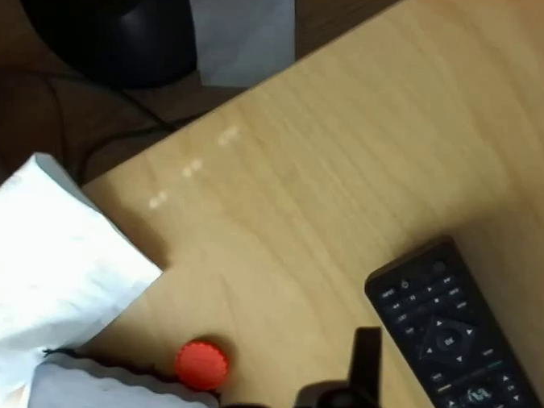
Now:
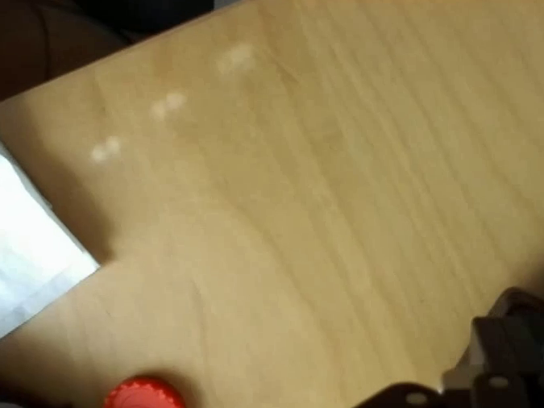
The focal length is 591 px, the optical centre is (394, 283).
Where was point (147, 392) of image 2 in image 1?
[200, 349]
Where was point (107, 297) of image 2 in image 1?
[169, 291]
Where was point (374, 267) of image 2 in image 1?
[330, 248]
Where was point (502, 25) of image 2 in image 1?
[379, 94]
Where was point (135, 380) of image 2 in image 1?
[193, 342]
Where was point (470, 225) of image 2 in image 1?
[383, 213]
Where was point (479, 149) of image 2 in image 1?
[380, 167]
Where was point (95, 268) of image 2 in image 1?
[159, 273]
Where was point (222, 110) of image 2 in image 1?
[224, 166]
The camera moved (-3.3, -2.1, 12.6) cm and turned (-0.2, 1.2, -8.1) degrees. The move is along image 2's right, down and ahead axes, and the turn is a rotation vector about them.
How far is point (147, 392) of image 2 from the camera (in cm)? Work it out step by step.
In image 1: (200, 349)
Lens distortion: small
With the camera's turn undone = (200, 349) rotated by (0.2, -1.2, 8.1) degrees = (179, 318)
Shift in y = 318 − 392 = -74 px
Pixels from centre = 318 − 283 = 35 px
Depth = (focal length × move down − pixels from centre × move ahead) ÷ shift = (591 × (-2.1) − 35 × 12.6) ÷ (-74) = (-1241.1 − 441) ÷ (-74) = -1682.1 ÷ (-74) = 22.7 cm
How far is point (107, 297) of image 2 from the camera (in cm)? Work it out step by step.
In image 1: (169, 291)
Lens distortion: small
With the camera's turn undone = (169, 291) rotated by (0.2, -1.2, 8.1) degrees = (156, 256)
Shift in x = 156 − 107 = 49 px
Pixels from centre = 156 − 394 = -238 px
Depth = (focal length × move right − pixels from centre × move ahead) ÷ shift = (591 × (-3.3) − (-238) × 12.6) ÷ 49 = (-1950.3 − (-2998.8)) ÷ 49 = 1048.5 ÷ 49 = 21.4 cm
